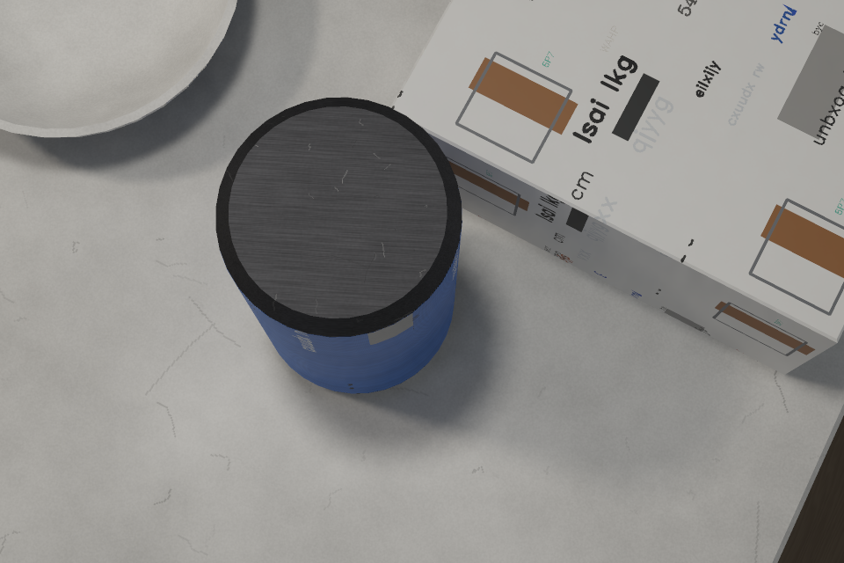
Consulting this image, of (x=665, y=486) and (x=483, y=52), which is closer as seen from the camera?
(x=483, y=52)

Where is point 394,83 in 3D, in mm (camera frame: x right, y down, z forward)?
(-10, -71, 521)

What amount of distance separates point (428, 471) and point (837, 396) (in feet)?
0.466

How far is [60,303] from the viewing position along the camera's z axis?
0.505 meters

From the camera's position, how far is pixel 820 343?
44.3 centimetres

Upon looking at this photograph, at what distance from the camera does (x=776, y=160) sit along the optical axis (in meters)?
0.445

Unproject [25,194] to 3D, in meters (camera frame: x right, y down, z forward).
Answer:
(-0.139, -0.030, 0.513)

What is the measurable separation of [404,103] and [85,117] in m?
0.123

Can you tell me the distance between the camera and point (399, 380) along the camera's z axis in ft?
1.594

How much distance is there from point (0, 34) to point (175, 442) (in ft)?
0.525

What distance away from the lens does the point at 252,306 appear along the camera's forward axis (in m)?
0.393

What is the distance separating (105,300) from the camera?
0.505m

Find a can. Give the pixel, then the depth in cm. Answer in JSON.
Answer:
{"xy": [344, 240], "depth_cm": 38.4}

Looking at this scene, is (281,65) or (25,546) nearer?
(25,546)

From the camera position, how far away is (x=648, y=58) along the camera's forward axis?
1.484 feet

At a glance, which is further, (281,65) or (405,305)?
(281,65)

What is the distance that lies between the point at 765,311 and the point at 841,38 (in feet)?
0.294

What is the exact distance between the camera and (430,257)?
38.3cm
